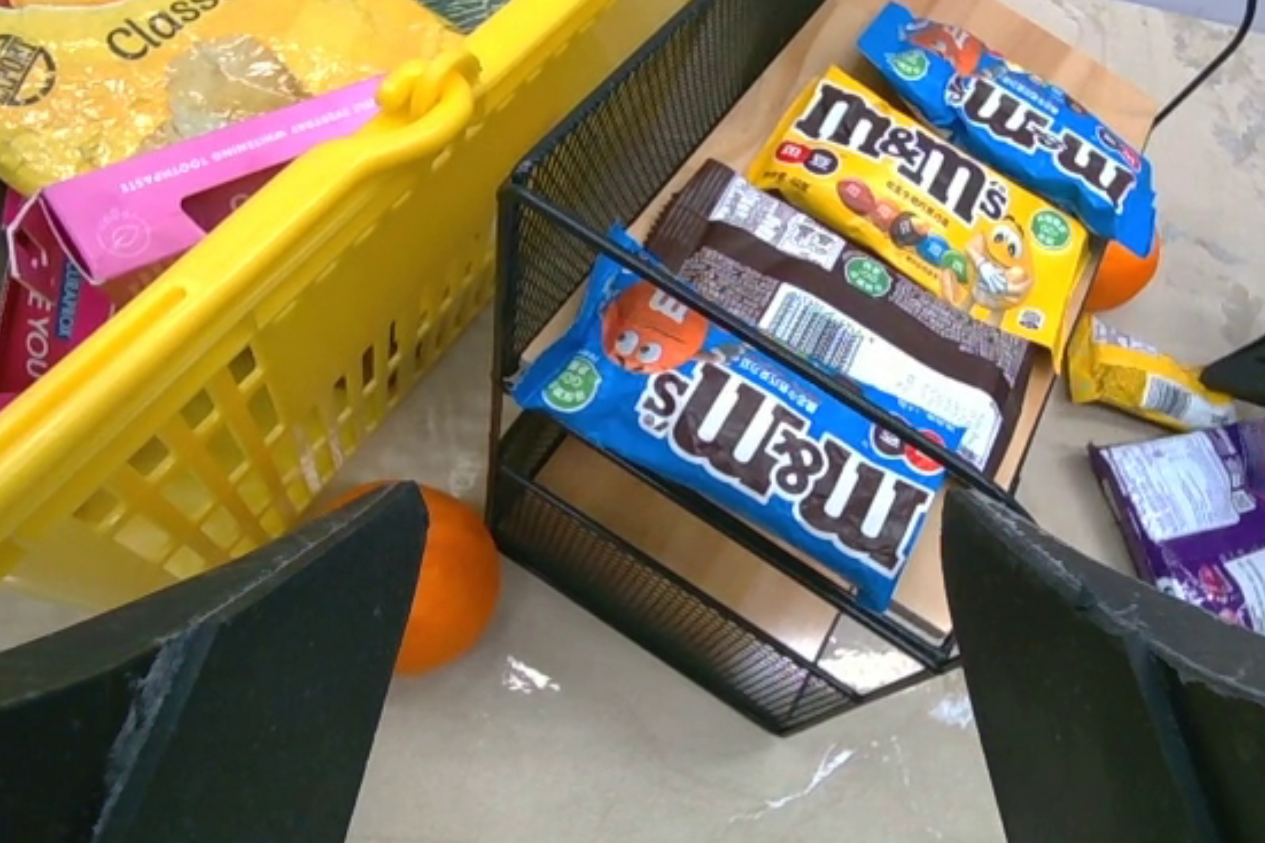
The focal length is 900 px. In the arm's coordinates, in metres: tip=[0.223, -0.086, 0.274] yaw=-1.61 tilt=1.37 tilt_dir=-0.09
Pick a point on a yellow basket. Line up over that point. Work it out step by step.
Yellow basket: at (187, 435)
Spot straight below the gripper: (538, 728)
Offset right in the picture ≈ -0.105 m
Offset up in the picture ≈ 0.040 m
Picture right, in the arm's axes = (cos(yaw), sin(yaw)) = (cos(-1.61), sin(-1.61)) = (-0.039, -0.999)
Picture up, in the arm's axes = (-sin(yaw), cos(yaw)) = (0.999, -0.039)
Move = offset right × picture right + offset up × picture up = -0.105 × (-0.039, -0.999) + 0.040 × (0.999, -0.039) = (0.044, 0.103) m
Goal = tip + move = (0.223, -0.086) + (0.044, 0.103) = (0.267, 0.017) m
Distance to move = √(0.044² + 0.103²) = 0.112 m
Lined up before the move (within 0.02 m)? 0.112 ≥ 0.02, so no
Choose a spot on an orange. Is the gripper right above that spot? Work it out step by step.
Orange: at (455, 596)
Spot straight below the gripper: (538, 728)
Offset right in the picture ≈ -0.039 m
Offset up in the picture ≈ 0.037 m
Picture right, in the arm's axes = (cos(yaw), sin(yaw)) = (cos(-1.61), sin(-1.61)) = (-0.039, -0.999)
Picture up, in the arm's axes = (-sin(yaw), cos(yaw)) = (0.999, -0.039)
Move = offset right × picture right + offset up × picture up = -0.039 × (-0.039, -0.999) + 0.037 × (0.999, -0.039) = (0.038, 0.038) m
Goal = tip + move = (0.223, -0.086) + (0.038, 0.038) = (0.261, -0.048) m
Distance to move = √(0.038² + 0.038²) = 0.054 m
Lined up (within 0.02 m)? 0.054 ≥ 0.02, so no
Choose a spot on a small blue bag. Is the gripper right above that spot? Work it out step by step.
Small blue bag: at (997, 113)
Spot straight below the gripper: (538, 728)
Offset right in the picture ≈ 0.136 m
Offset up in the picture ≈ 0.200 m
Picture right, in the arm's axes = (cos(yaw), sin(yaw)) = (cos(-1.61), sin(-1.61)) = (-0.039, -0.999)
Picture up, in the arm's axes = (-sin(yaw), cos(yaw)) = (0.999, -0.039)
Move = offset right × picture right + offset up × picture up = 0.136 × (-0.039, -0.999) + 0.200 × (0.999, -0.039) = (0.194, -0.144) m
Goal = tip + move = (0.223, -0.086) + (0.194, -0.144) = (0.417, -0.230) m
Distance to move = √(0.194² + (-0.144)²) = 0.242 m
Lined up (within 0.02 m)? 0.242 ≥ 0.02, so no
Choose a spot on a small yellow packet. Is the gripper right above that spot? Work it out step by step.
Small yellow packet: at (1119, 373)
Spot straight below the gripper: (538, 728)
Offset right in the picture ≈ 0.309 m
Offset up in the picture ≈ 0.199 m
Picture right, in the arm's axes = (cos(yaw), sin(yaw)) = (cos(-1.61), sin(-1.61)) = (-0.039, -0.999)
Picture up, in the arm's axes = (-sin(yaw), cos(yaw)) = (0.999, -0.039)
Move = offset right × picture right + offset up × picture up = 0.309 × (-0.039, -0.999) + 0.199 × (0.999, -0.039) = (0.187, -0.316) m
Goal = tip + move = (0.223, -0.086) + (0.187, -0.316) = (0.410, -0.402) m
Distance to move = √(0.187² + (-0.316)²) = 0.367 m
Lined up (within 0.02 m)? 0.367 ≥ 0.02, so no
